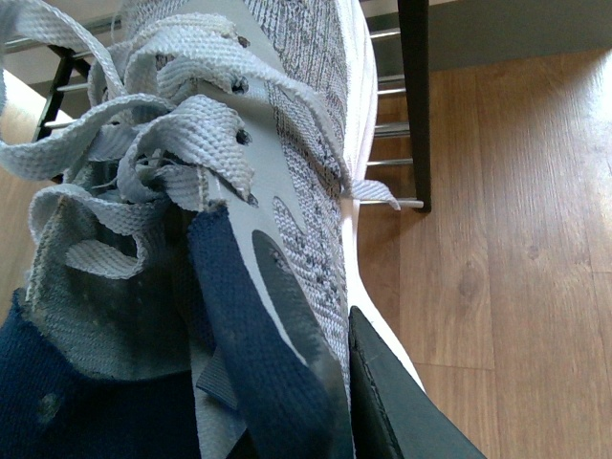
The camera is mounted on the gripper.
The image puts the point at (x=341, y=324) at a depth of 79 millimeters.
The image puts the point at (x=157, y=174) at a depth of 74 millimeters.
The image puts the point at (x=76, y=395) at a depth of 85 millimeters.
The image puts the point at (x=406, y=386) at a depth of 70 millimeters.
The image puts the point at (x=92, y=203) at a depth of 77 millimeters.
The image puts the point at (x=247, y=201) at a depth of 70 millimeters.
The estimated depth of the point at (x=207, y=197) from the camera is 65 millimeters.
